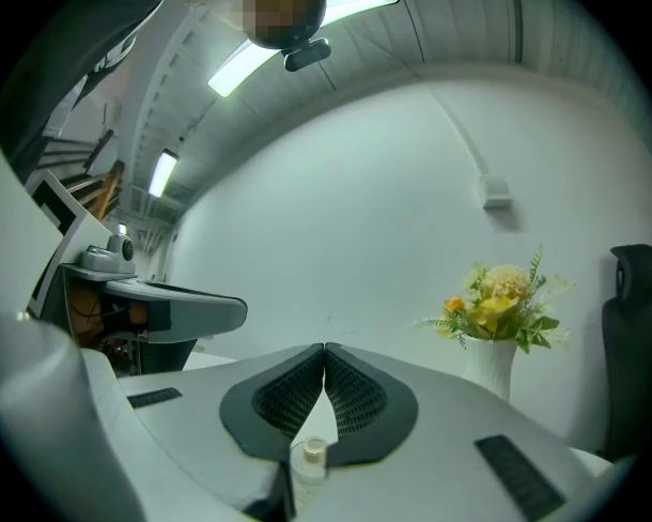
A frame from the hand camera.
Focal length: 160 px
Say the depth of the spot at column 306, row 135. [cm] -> 90.3 centimeters from the camera.
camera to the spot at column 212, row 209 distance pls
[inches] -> Roughly 55.0 inches.
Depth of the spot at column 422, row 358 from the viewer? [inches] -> 13.3 inches from the camera.
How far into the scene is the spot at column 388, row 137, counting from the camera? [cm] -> It's 58.3 centimeters away.
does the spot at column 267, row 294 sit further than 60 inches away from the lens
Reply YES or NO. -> NO.
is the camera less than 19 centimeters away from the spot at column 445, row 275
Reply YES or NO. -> NO.
